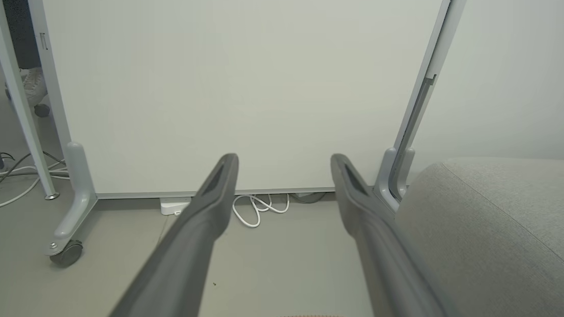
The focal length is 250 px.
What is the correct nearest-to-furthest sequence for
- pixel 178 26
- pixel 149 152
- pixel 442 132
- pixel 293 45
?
pixel 178 26, pixel 293 45, pixel 149 152, pixel 442 132

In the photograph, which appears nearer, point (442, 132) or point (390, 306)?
point (390, 306)

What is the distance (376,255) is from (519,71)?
3.656ft

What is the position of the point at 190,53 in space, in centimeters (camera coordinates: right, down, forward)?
(-22.2, -25.5, 59.4)

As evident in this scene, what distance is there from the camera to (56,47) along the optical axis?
53.9 centimetres

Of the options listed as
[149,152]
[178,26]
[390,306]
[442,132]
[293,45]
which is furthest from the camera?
[442,132]

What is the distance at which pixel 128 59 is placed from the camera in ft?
1.894

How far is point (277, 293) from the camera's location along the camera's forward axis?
0.614 meters

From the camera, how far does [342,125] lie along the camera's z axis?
77.0 cm

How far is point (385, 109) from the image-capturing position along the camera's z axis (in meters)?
0.769

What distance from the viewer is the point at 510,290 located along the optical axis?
0.375 meters

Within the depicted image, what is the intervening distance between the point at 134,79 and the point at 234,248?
514 mm

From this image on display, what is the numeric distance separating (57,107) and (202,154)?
14.37 inches

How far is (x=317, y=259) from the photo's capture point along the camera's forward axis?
711 millimetres

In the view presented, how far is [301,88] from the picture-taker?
685 mm

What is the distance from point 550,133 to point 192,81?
140.5 centimetres

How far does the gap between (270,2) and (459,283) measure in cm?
72.9

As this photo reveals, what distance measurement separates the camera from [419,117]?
80.6 cm

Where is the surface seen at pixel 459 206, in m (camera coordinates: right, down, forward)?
(0.364, 0.099, 0.491)

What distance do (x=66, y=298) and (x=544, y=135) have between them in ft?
5.510

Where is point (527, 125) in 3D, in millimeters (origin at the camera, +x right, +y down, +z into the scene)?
(978, -129, 903)

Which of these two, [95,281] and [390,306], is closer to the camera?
[390,306]

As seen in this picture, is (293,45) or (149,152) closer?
(293,45)
